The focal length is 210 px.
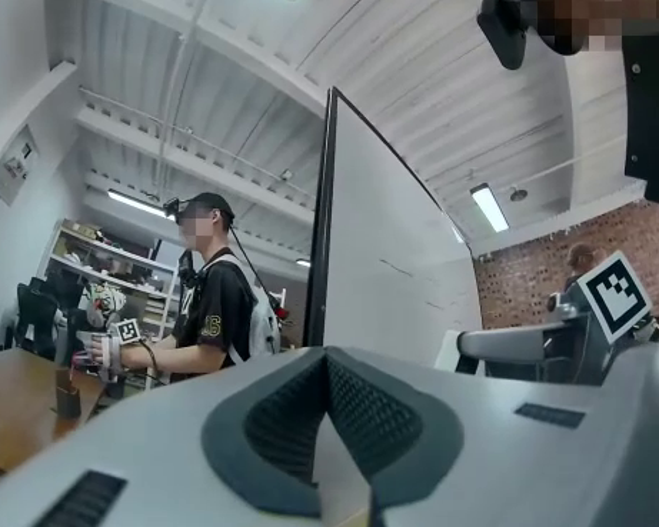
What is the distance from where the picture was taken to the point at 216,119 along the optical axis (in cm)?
175.9

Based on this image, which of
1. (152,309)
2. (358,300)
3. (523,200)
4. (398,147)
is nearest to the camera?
(358,300)

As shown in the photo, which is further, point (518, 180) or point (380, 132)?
point (518, 180)

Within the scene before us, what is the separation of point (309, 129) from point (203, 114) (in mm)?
1116

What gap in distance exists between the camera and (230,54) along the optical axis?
3.278ft

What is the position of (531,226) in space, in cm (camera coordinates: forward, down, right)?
(290.6, -53.7, 349.7)

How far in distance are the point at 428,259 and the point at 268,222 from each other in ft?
12.152

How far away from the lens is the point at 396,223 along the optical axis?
17.85 inches

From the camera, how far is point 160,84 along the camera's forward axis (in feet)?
4.291

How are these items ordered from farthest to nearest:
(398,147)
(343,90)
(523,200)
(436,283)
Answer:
(523,200)
(398,147)
(343,90)
(436,283)

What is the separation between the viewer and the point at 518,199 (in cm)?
205.3

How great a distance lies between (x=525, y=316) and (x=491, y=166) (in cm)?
239.0

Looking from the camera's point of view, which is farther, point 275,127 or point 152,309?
point 152,309

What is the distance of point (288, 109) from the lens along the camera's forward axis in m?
1.680

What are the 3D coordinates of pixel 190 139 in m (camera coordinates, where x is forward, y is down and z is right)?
(1.993, -1.402, -1.625)

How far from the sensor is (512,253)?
120.80 inches

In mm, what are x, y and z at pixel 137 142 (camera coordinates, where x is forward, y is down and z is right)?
(1761, -1335, -2241)

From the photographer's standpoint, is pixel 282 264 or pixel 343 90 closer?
pixel 343 90

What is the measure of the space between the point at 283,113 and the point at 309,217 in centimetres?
174.1

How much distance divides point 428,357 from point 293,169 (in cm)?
254.9

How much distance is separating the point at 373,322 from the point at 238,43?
6.017 feet

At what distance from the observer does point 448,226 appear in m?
0.875

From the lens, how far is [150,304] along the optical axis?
9.473 feet
